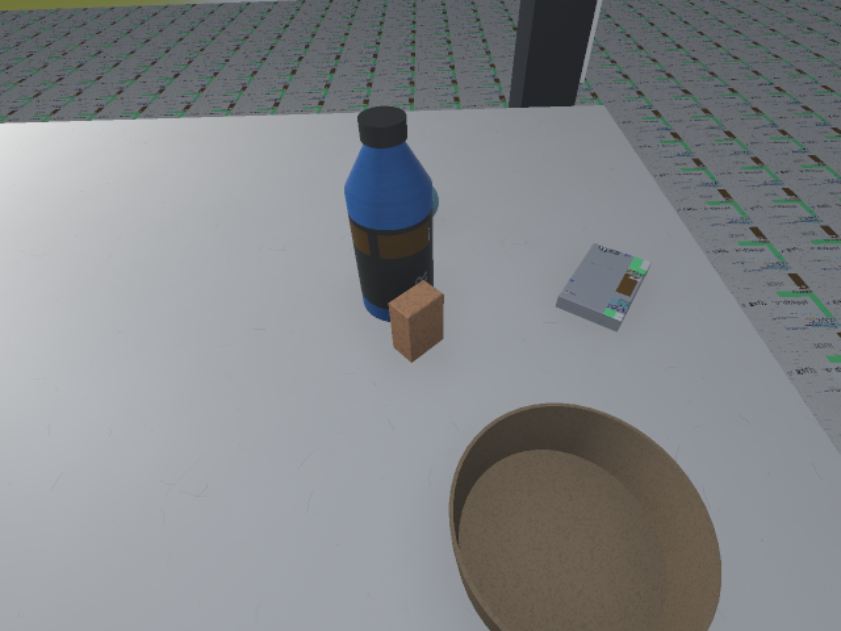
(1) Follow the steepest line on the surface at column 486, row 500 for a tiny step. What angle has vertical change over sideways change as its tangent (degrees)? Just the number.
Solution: 0
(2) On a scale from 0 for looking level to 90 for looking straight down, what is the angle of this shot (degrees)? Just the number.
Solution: 47
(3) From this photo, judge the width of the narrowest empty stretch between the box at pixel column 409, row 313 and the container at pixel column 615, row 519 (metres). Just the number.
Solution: 0.091
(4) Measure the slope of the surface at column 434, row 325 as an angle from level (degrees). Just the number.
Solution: 90
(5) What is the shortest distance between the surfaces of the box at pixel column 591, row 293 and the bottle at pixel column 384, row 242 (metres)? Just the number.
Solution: 0.101
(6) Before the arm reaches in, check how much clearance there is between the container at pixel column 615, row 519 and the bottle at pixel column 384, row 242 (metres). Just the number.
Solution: 0.130
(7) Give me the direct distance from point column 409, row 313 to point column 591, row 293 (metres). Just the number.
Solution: 0.158
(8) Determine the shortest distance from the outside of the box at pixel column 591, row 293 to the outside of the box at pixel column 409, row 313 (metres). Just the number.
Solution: 0.099
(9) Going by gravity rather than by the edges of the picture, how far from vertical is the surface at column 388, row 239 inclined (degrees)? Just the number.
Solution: 0
